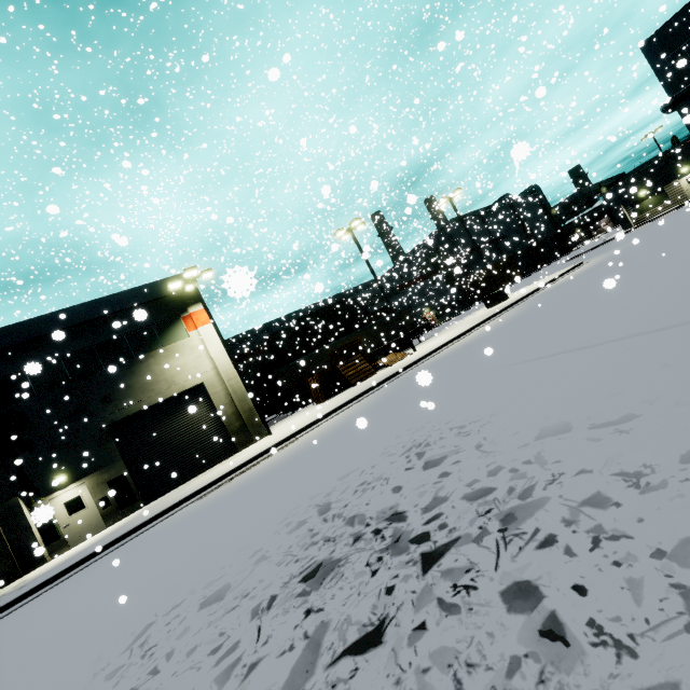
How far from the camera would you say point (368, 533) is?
4.06m

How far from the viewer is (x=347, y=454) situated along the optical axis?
799 cm

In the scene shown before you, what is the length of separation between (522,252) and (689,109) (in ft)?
128

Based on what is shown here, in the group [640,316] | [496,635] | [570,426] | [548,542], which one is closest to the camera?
[496,635]

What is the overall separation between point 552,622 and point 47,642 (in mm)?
8462

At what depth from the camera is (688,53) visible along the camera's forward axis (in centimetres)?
3031

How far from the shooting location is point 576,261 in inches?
1382

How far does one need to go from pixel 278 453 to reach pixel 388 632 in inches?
447

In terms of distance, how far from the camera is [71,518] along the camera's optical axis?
1625 centimetres

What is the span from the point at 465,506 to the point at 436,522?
35 cm

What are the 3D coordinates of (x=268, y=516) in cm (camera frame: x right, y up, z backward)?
(-144, -325, -652)

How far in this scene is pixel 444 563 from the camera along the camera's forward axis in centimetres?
295

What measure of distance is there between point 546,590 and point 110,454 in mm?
20403

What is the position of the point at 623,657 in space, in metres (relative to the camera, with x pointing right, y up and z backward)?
(1.37, -1.53, -1.69)

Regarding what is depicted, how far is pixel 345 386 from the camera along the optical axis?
2367 centimetres

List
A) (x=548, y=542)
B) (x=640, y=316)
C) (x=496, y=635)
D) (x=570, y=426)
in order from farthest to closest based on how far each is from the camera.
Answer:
(x=640, y=316) > (x=570, y=426) > (x=548, y=542) > (x=496, y=635)

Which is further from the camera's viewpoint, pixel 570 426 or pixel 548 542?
pixel 570 426

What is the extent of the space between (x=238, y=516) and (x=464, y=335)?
1579cm

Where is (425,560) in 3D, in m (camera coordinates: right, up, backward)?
(0.72, -1.94, -3.11)

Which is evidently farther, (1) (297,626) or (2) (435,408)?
(2) (435,408)

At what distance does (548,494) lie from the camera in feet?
10.2

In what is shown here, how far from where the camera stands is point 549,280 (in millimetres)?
24281

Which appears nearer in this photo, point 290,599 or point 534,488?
point 534,488
